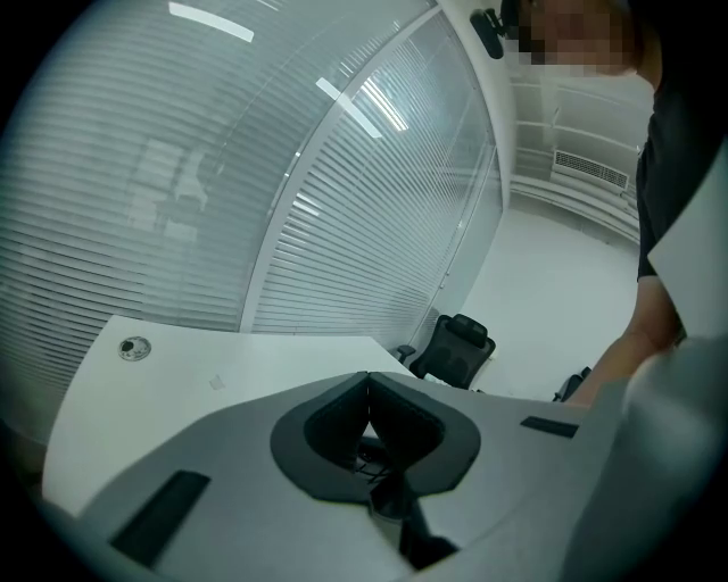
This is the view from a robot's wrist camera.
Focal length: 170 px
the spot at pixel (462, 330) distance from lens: 117.0 cm
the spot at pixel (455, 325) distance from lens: 120.6 cm
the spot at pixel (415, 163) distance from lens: 52.6 cm
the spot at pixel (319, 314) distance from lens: 54.5 cm
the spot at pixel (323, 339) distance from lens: 54.1 cm
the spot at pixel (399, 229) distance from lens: 62.0 cm
